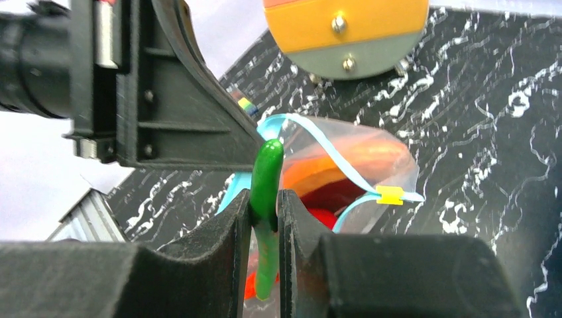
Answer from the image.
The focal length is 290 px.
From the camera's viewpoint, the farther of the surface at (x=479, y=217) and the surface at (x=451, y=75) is the surface at (x=451, y=75).
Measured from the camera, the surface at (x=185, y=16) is 0.175 meters away.
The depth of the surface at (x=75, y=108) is 0.136 meters.
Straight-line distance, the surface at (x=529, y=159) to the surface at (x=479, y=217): 0.099 meters.
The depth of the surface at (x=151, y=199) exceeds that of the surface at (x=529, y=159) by 0.219 meters.
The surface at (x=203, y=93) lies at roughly 0.161 meters from the camera.
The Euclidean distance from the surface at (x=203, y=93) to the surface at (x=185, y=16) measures 0.055 meters.
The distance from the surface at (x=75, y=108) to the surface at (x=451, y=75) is 0.500 meters.
